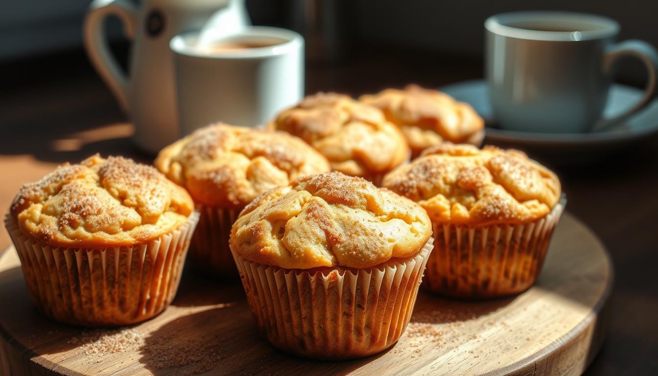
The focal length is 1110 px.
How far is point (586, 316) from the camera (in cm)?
46.1
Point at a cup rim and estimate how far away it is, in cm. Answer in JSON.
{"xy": [246, 53], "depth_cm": 59.7}
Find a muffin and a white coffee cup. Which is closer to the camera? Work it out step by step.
Muffin: pixel (331, 265), depth ≈ 42.4 cm
White coffee cup: pixel (237, 77), depth ≈ 59.5 cm
Compare the depths: 42.4 < 59.5
Closer to the camera: muffin
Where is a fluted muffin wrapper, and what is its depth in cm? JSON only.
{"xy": [334, 305], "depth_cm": 43.3}
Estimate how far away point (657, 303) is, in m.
0.506
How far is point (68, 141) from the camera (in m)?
0.724
